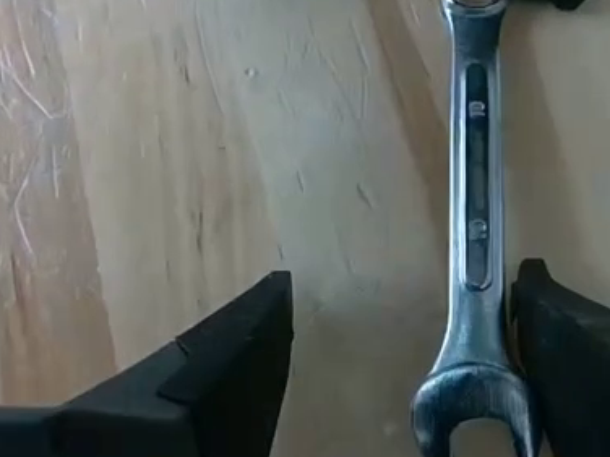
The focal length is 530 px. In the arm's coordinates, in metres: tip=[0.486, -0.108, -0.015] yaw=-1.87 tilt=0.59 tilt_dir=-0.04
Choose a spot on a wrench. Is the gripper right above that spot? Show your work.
Wrench: at (472, 219)
Going straight down, the gripper lands at: (407, 298)
Error right in the picture ≈ 0.013 m
Error up in the picture ≈ 0.015 m
Picture right, in the arm's axes = (cos(yaw), sin(yaw)) = (cos(-1.87), sin(-1.87)) = (-0.295, -0.956)
Picture up, in the arm's axes = (-sin(yaw), cos(yaw)) = (0.956, -0.295)
Move = error right · picture right + error up · picture up = 0.013 · (-0.295, -0.956) + 0.015 · (0.956, -0.295) = (0.011, -0.017) m
Goal = tip + move = (0.486, -0.108) + (0.011, -0.017) = (0.497, -0.125) m
Distance to move = √(0.011² + (-0.017)²) = 0.02025 m
Lined up (within 0.02 m)? 0.02025 ≥ 0.02, so no
